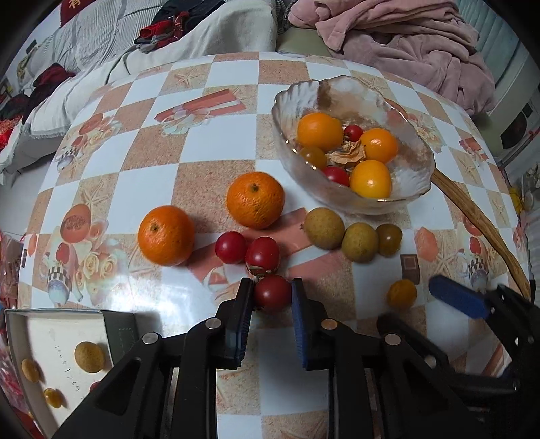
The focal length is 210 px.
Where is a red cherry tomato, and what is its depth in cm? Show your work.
Pixel: (231, 246)
Opposite edges: (214, 247), (247, 247)
Apparent span = 247 - 214 = 33 px
Physical span ≈ 2.0 cm
Depth = focal length * physical span / apparent span = 210 * 2.0 / 33 = 12.7 cm
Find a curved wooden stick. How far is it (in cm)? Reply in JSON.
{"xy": [447, 186], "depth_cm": 16.2}
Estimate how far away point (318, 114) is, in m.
0.142
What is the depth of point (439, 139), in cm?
20.0
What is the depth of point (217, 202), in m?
0.150
